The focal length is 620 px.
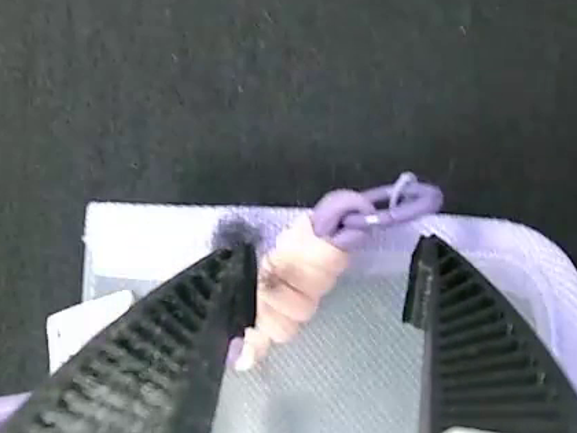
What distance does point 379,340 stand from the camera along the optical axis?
148 mm

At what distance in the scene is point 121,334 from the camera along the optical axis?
0.104 meters

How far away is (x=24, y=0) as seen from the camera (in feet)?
0.670

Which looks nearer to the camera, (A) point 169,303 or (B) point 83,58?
(A) point 169,303

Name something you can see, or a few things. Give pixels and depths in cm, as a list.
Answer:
- pink tag (282,287): 14.2 cm

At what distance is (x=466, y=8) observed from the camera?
0.157 meters

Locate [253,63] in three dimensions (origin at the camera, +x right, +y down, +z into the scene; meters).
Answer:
(-0.010, -0.044, 0.176)

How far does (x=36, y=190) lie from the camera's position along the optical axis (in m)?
0.201

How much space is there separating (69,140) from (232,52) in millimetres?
61

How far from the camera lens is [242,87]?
0.177m

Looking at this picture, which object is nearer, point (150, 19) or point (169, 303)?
point (169, 303)

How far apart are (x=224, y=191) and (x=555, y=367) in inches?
4.24

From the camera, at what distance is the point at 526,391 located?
90 millimetres

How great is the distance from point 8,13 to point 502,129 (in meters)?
0.163

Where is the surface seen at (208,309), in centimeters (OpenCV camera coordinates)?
(-1.4, 1.7, 11.3)

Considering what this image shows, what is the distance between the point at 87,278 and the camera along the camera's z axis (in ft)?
0.635

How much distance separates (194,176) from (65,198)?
0.046m
